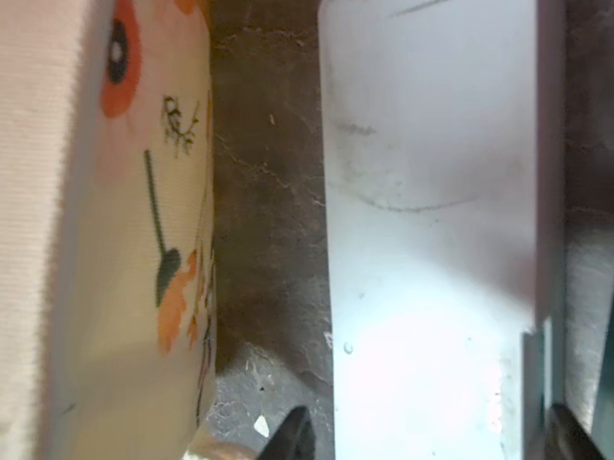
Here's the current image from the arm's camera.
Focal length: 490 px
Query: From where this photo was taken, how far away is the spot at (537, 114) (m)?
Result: About 0.100m.
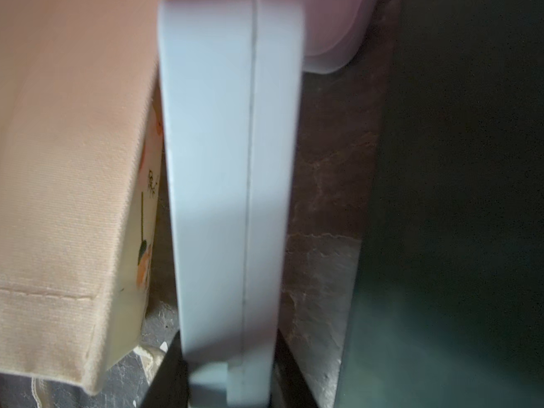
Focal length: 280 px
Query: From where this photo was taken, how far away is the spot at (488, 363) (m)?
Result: About 0.119m.
